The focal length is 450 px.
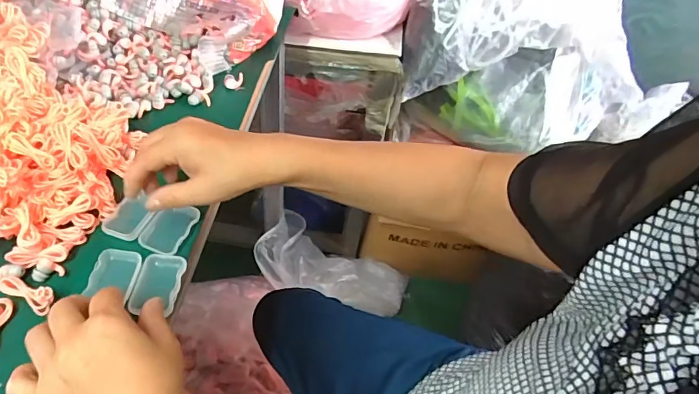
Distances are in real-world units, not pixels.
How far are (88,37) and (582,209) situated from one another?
51.0 cm

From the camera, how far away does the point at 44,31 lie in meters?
0.448

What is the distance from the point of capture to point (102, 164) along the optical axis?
0.407 meters

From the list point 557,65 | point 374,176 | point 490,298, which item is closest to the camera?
point 374,176

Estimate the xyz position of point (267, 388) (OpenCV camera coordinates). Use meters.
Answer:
(-0.143, 0.328, 0.743)

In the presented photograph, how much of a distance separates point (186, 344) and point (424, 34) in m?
0.677

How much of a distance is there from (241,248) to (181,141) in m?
0.801

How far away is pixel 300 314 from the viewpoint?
23.20 inches

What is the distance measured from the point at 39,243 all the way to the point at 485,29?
0.730m

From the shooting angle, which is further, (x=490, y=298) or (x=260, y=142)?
(x=490, y=298)

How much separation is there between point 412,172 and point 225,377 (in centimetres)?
56.7

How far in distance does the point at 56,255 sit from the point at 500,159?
37.7 centimetres

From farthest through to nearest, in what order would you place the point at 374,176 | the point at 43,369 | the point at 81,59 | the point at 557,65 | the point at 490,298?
the point at 490,298 → the point at 557,65 → the point at 81,59 → the point at 374,176 → the point at 43,369

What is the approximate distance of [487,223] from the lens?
402 mm

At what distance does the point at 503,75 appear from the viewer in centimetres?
89.5

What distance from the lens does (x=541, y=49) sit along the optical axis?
853 millimetres

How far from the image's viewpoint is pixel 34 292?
1.034 feet

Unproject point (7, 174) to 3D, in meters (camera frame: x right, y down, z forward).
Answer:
(-0.281, -0.019, 0.332)

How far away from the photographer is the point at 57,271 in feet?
1.120

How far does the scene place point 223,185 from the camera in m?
0.345

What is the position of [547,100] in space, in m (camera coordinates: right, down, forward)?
(0.349, -0.172, 0.890)

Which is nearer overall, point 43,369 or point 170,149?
point 43,369

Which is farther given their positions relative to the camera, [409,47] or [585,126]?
[585,126]
